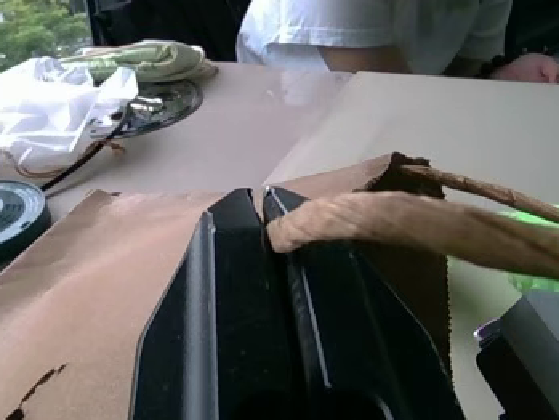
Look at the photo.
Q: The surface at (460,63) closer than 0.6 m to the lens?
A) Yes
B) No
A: B
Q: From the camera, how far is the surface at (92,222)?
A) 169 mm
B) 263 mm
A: B
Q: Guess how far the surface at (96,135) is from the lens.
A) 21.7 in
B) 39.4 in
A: A
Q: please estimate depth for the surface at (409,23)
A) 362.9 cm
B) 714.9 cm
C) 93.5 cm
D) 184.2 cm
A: C
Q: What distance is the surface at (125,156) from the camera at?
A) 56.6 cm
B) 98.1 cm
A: A
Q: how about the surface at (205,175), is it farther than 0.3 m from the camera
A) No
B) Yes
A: B
